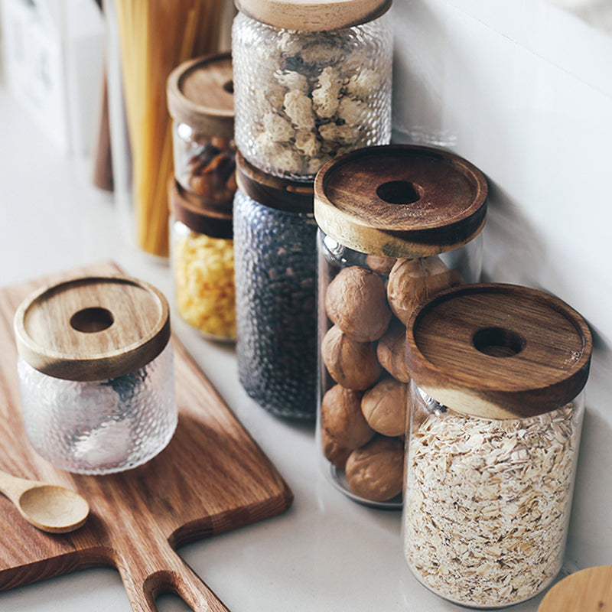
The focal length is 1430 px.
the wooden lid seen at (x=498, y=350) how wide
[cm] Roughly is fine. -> approximately 10 cm
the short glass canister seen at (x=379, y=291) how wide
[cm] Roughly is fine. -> approximately 9 cm
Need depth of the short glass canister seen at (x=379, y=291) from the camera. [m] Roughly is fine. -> approximately 0.80 m
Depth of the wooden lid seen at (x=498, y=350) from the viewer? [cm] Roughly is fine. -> approximately 76 cm
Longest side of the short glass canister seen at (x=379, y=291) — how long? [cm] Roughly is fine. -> approximately 20 cm
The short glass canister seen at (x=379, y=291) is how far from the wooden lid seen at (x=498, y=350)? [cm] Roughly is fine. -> approximately 8 cm
